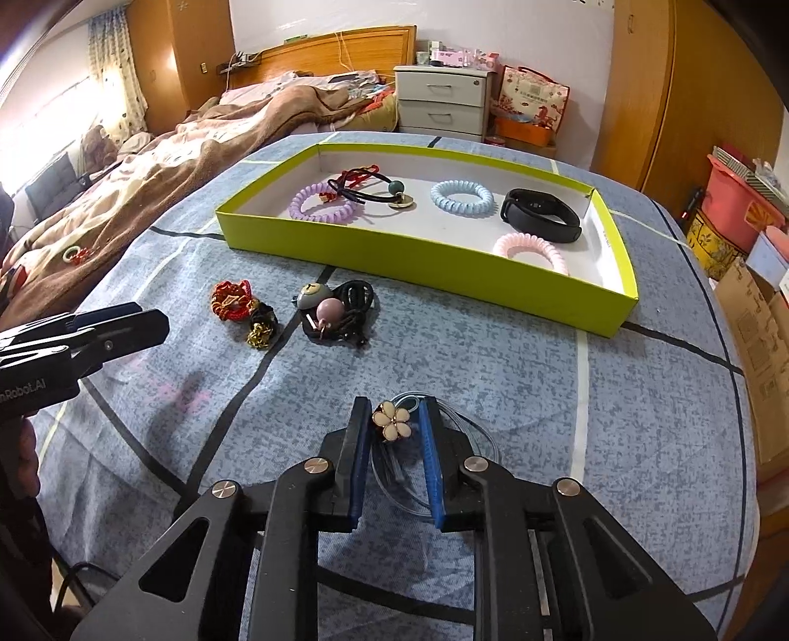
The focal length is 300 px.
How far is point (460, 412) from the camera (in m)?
0.125
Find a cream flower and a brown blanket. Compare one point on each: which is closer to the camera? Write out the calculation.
Cream flower: at (393, 419), depth ≈ 11.1 cm
Brown blanket: at (264, 125), depth ≈ 64.1 cm
Comparison: 11.1 < 64.1
Answer: cream flower
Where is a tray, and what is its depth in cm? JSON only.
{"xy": [428, 245], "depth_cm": 14.5}
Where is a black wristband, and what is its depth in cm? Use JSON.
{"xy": [527, 221], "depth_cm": 19.0}
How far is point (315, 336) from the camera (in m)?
0.147
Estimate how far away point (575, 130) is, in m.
1.158
